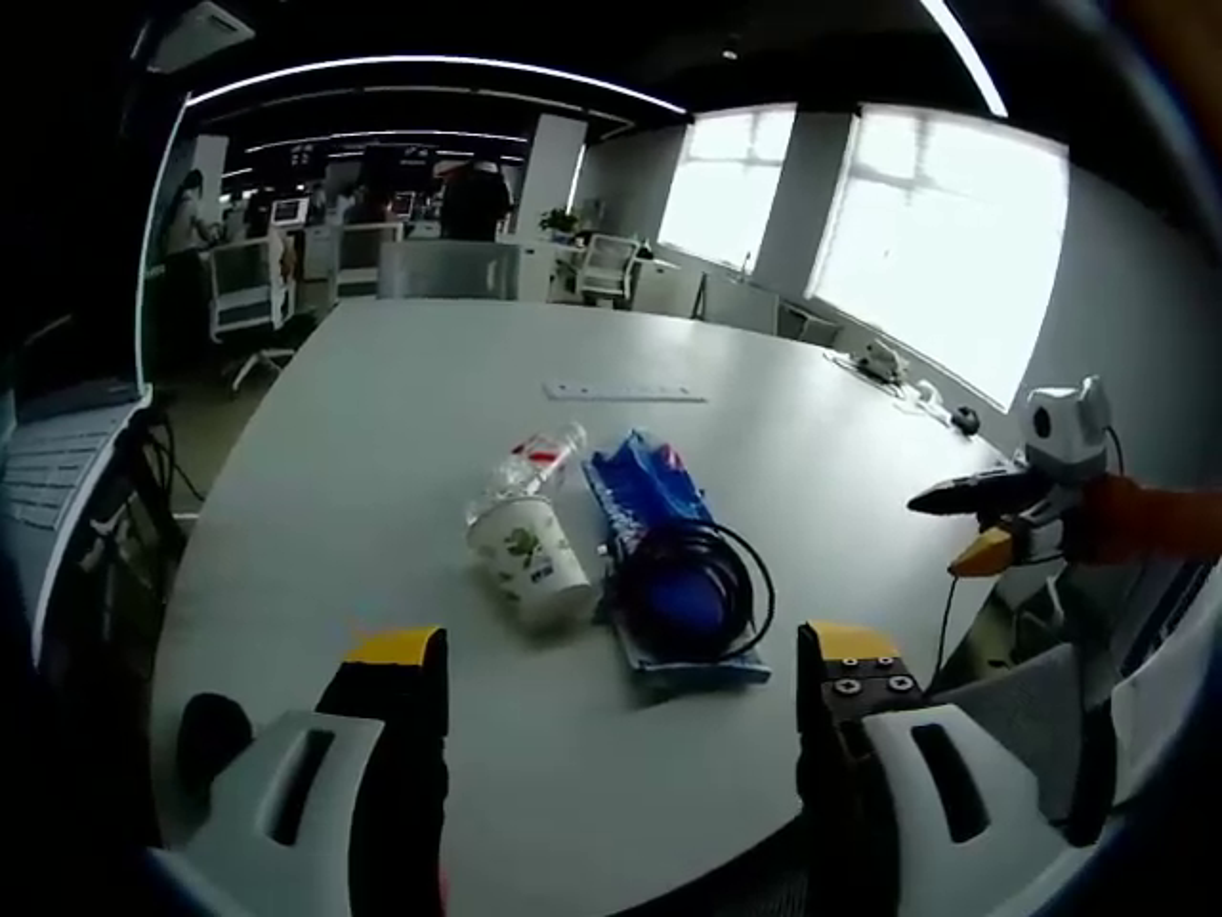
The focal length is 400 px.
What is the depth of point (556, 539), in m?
0.28
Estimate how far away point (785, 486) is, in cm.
51.7
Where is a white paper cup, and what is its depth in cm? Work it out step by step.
Position in the image: (520, 543)
Opposite edges: (497, 504), (572, 620)
Apparent size = √((572 − 497)² + (620 − 504)²) = 138 px
Actual size ≈ 9.8 cm
Distance from the camera = focal length × actual size / apparent size = 400 × 9.8 / 138 = 28.4 cm
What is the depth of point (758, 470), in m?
0.54
